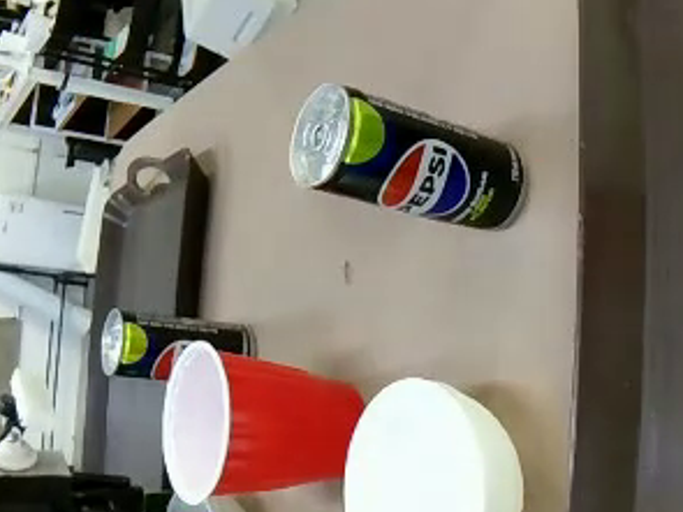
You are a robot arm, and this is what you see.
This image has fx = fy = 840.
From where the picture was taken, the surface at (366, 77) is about 58.4 centimeters away.
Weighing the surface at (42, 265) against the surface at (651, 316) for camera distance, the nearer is the surface at (651, 316).
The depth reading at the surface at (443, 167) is 39.9 centimeters.
